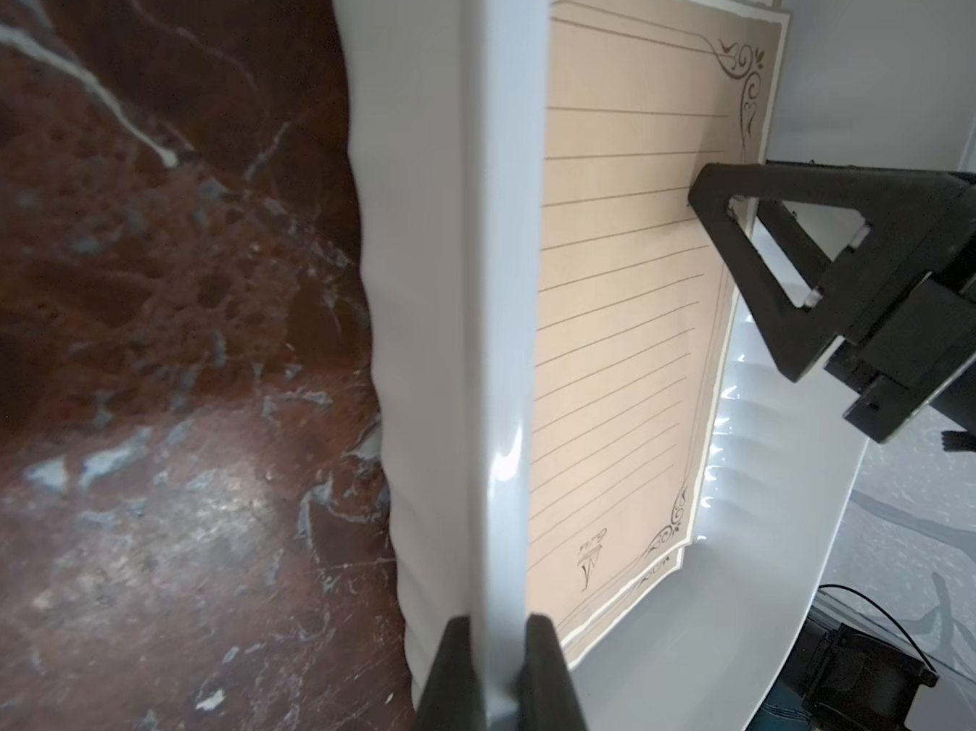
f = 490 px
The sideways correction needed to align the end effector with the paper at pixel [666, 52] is 53 millimeters right.
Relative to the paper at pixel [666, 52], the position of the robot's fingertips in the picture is lower.
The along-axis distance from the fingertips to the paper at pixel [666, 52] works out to 119 millimeters.
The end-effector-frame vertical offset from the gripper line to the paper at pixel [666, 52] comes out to 102 millimeters up.
